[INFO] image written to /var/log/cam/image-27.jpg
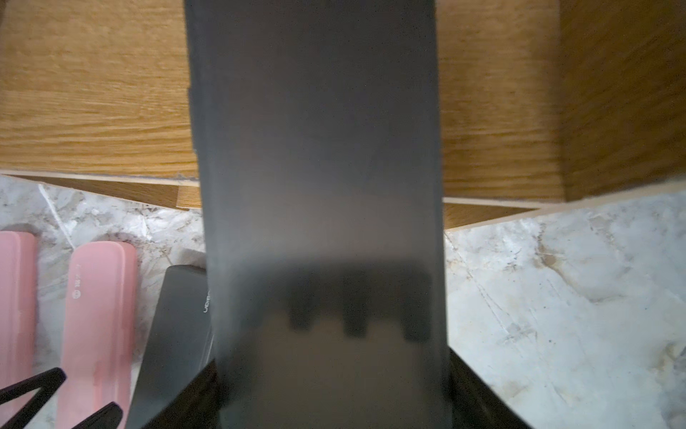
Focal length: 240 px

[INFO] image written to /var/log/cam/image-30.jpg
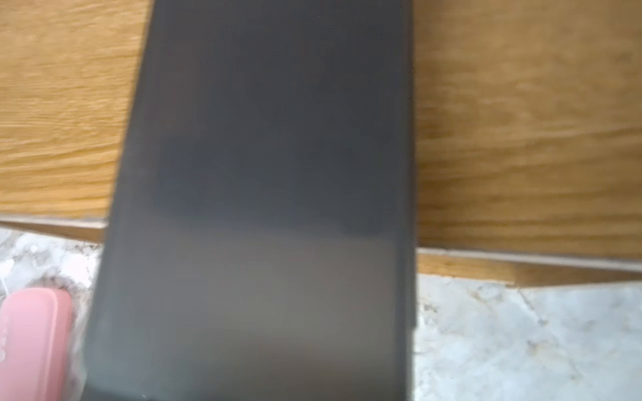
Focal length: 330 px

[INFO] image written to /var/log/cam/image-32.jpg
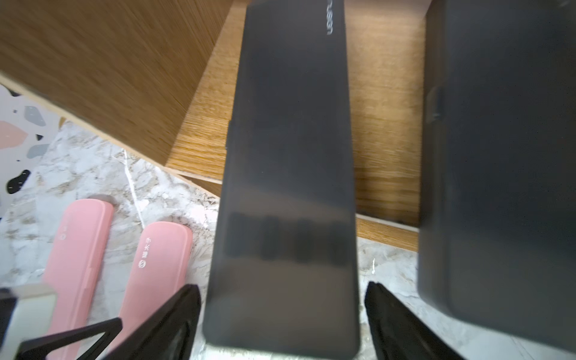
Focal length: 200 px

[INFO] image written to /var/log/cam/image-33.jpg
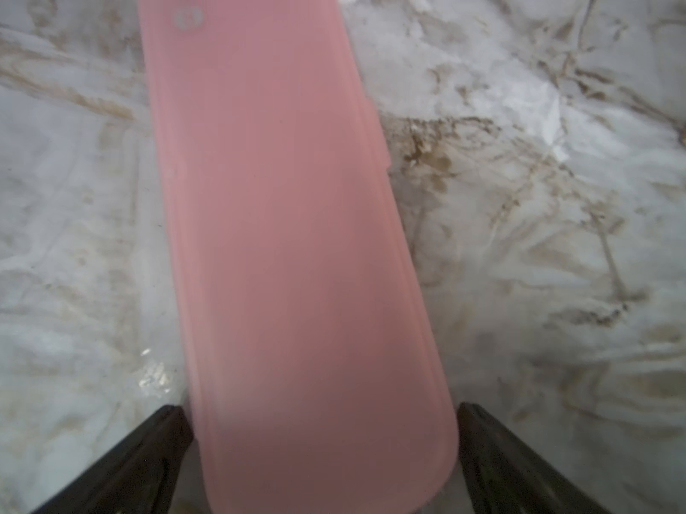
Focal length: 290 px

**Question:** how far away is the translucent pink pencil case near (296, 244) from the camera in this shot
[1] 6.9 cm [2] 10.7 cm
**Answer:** 2

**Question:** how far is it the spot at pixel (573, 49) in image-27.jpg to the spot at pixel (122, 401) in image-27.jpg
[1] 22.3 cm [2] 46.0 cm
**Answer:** 2

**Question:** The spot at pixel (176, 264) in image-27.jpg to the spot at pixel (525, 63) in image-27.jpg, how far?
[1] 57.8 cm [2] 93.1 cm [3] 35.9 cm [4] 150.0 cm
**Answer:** 3

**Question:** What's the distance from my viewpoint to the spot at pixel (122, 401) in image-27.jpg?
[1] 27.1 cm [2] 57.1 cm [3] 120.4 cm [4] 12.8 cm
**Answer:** 1

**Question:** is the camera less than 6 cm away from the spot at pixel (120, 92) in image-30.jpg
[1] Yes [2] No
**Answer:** 2

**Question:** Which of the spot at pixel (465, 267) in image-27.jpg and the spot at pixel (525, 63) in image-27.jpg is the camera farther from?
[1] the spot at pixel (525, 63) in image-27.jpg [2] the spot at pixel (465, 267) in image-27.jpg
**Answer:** 2

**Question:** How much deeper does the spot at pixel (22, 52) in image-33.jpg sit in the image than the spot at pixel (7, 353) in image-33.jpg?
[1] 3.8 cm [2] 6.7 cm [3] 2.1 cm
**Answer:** 3

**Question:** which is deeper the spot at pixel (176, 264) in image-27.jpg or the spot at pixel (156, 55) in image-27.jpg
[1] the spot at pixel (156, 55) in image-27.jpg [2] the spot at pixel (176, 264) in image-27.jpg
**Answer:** 2

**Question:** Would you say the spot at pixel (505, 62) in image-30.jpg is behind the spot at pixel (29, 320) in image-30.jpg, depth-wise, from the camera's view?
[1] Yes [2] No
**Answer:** 2

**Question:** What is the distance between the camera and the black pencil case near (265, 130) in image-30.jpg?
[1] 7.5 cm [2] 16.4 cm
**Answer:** 1

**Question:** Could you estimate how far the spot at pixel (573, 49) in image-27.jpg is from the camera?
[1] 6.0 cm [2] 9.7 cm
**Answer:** 2

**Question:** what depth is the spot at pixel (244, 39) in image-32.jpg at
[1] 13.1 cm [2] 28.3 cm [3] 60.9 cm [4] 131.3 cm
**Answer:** 1

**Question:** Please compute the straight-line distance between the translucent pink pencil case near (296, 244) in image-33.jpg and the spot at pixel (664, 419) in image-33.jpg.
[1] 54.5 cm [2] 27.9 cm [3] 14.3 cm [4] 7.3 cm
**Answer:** 3

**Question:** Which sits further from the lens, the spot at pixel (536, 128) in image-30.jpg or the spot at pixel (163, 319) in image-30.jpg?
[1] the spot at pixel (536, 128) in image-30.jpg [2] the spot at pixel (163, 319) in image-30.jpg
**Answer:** 1

